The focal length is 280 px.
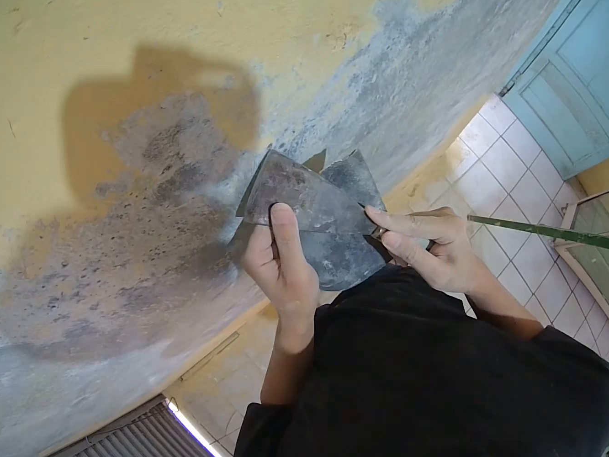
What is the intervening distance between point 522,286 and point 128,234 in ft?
6.269

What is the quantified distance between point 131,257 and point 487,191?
69.73 inches

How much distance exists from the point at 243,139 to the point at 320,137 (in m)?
0.101

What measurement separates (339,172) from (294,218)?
0.057 meters

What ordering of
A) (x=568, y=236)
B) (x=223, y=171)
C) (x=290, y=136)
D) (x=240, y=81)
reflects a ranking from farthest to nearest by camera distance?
(x=568, y=236) > (x=290, y=136) > (x=223, y=171) > (x=240, y=81)

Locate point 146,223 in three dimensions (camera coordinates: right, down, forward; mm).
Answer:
(-108, -3, 170)

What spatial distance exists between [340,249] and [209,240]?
5.27 inches

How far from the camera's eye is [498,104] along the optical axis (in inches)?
60.65

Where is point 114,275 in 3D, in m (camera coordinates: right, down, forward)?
(-0.149, 0.036, 0.181)

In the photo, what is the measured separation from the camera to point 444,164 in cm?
148.5

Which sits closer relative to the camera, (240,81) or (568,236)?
(240,81)

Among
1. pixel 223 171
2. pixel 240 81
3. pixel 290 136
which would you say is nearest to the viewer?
pixel 240 81

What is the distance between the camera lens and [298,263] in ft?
0.820

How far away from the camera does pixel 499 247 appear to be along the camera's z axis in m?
1.373

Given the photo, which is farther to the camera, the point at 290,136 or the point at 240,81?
the point at 290,136

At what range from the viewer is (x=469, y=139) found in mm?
1492

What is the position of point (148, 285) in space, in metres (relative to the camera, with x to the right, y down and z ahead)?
(-0.153, 0.055, 0.240)

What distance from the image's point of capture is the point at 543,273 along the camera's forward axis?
1.300 metres

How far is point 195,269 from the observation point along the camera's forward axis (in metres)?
0.303

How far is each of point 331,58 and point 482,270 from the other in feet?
0.851

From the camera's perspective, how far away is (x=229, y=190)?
0.220 meters

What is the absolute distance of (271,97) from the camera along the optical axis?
0.160 m
